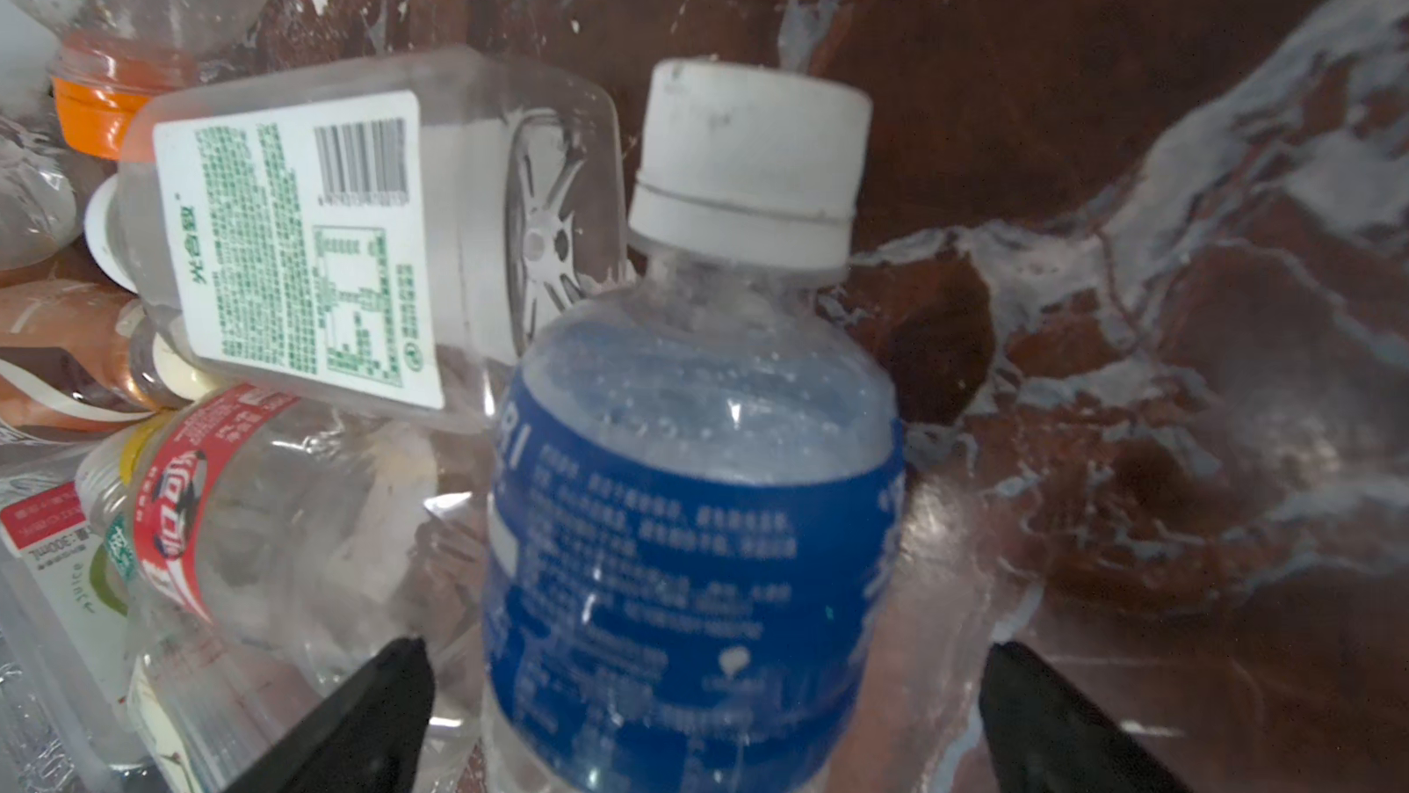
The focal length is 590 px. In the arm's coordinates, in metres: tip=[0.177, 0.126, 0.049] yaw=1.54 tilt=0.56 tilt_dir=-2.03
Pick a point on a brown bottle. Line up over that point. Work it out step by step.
Brown bottle: at (43, 362)
Spot straight below the gripper: (691, 669)
Offset right in the image ≈ -0.238 m
Offset up in the image ≈ 0.017 m
Image right, in the arm's axes = (cos(yaw), sin(yaw)) = (cos(1.54), sin(1.54)) = (0.031, 1.000)
Image up, in the arm's axes = (-sin(yaw), cos(yaw)) = (-1.000, 0.031)
Move = offset right · image right + offset up · image up = -0.238 · (0.031, 1.000) + 0.017 · (-1.000, 0.031) = (-0.024, -0.237) m
New position = tip + move = (0.177, 0.126) + (-0.024, -0.237) = (0.153, -0.111) m
Length of the move = √((-0.024)² + (-0.237)²) = 0.238 m
Lined up to begin with (within 0.02 m)? 0.238 ≥ 0.02, so no
